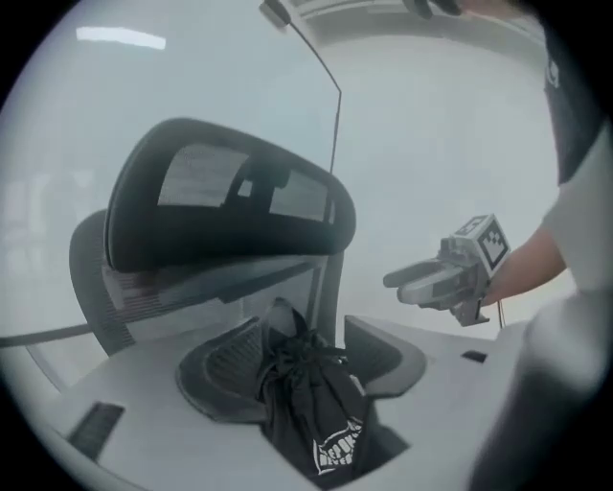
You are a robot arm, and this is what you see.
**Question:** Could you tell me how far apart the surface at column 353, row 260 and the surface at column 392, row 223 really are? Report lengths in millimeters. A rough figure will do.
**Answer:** 284 mm

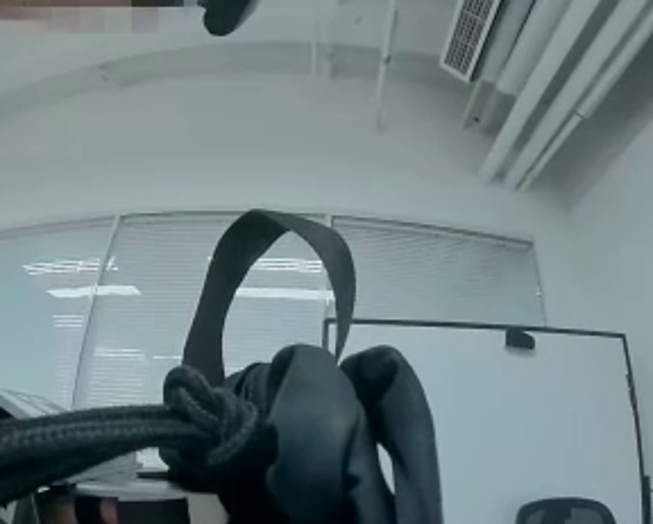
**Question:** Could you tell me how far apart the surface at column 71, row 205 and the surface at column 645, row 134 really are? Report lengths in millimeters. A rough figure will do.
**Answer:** 3099 mm

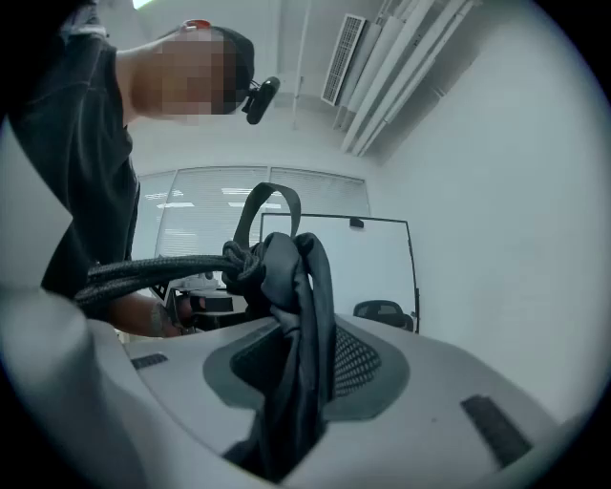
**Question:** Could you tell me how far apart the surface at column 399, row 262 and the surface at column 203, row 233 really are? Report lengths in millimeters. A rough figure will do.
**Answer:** 1783 mm

